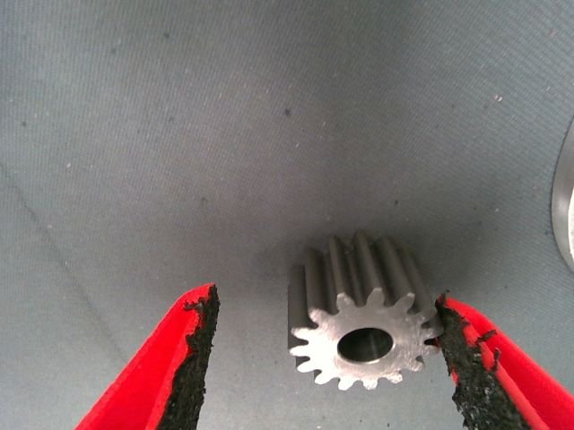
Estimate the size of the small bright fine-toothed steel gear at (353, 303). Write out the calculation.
Real span ~ 4.3 cm
Opposite edges: (332, 237), (378, 378)
Span in pixels = sqrt((378 - 332)**2 + (378 - 237)**2) = 148 px
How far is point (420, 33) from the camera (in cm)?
7.9
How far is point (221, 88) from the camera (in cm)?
8.4
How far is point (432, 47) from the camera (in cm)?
8.0
